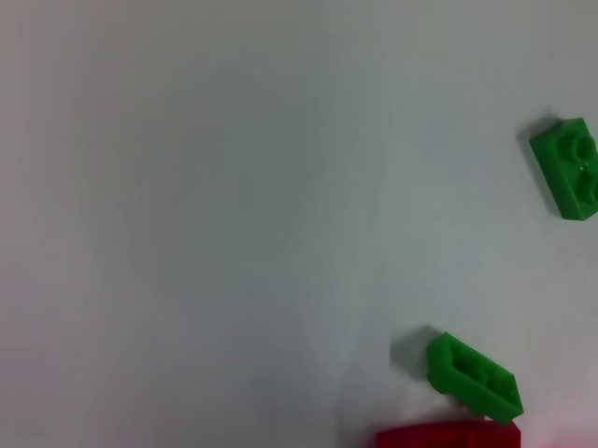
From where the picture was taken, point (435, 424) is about 19.0 cm away.
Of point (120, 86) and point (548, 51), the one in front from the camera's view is point (120, 86).
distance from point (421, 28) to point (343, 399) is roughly 11.9 cm
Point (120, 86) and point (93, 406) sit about 8.9 cm from each other.
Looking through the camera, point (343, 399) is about 18.2 cm away.
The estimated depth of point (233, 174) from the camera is 16.5 cm.
